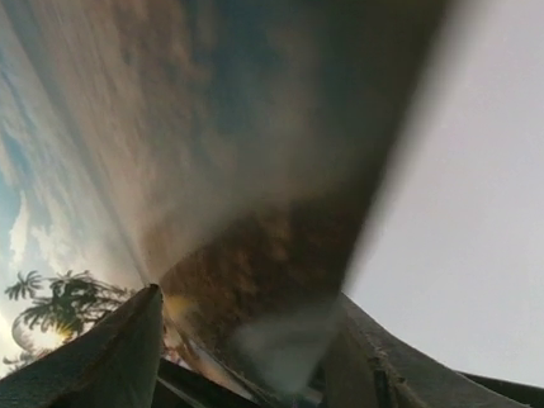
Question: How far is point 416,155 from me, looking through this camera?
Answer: 63 cm

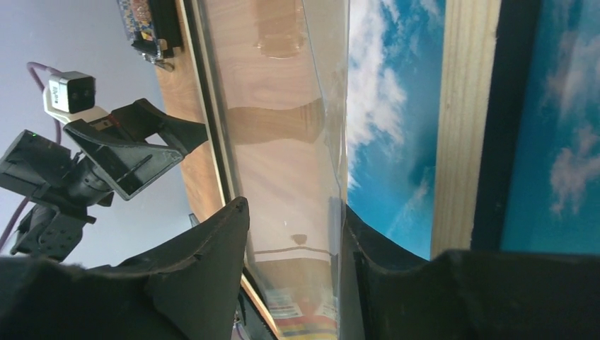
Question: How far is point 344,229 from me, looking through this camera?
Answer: 10 cm

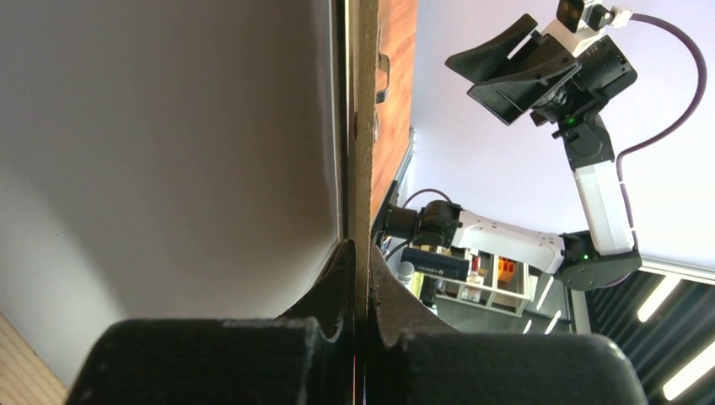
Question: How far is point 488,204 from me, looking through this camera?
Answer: 103 cm

